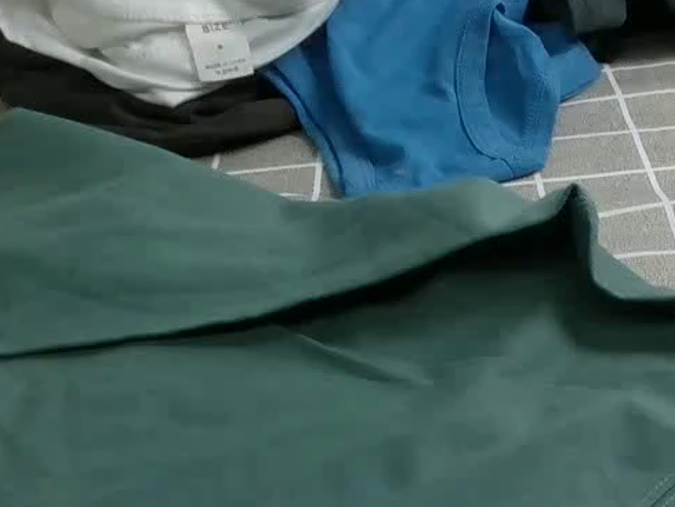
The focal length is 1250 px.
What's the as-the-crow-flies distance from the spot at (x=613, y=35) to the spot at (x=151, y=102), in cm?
22.8

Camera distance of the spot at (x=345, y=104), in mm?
574

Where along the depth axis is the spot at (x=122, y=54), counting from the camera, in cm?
59.9

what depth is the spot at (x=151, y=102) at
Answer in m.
0.598

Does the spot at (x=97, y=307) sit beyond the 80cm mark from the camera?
no

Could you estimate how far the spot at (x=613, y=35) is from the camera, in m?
0.626

